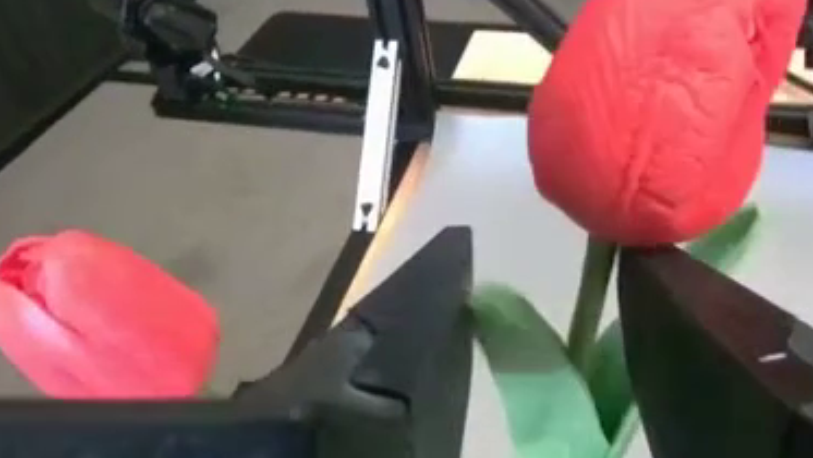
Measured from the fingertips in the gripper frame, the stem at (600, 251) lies 7 millimetres to the right, 0 millimetres up and 0 millimetres back.
